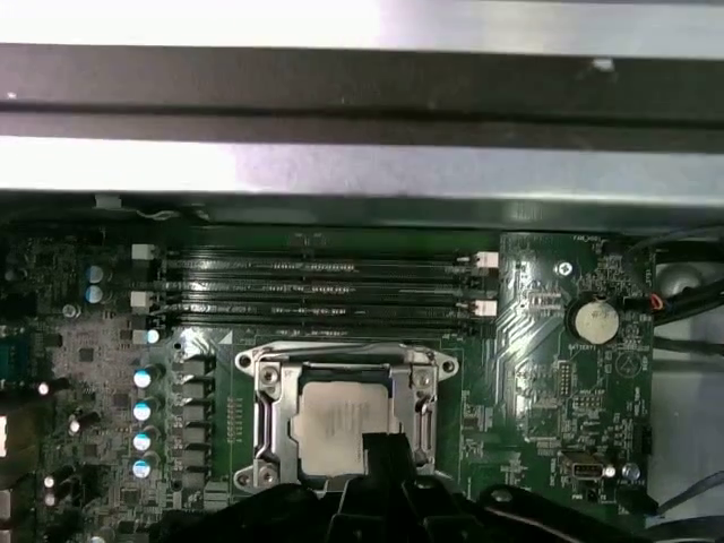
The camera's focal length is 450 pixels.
How much distance lies between the surface at 145,511 and the cpu @ 329,421, point to point? Use m. Digits only.
=> 0.100
Guess how far the surface at 282,310 is from the lens. Use m. Digits only.
=> 0.206
What distance separates the cpu @ 329,421 from the camera? Use m. Digits only.
=> 0.200
How far into the scene is the surface at 293,330, counting from the camera? Use m. Digits only.
=> 0.207
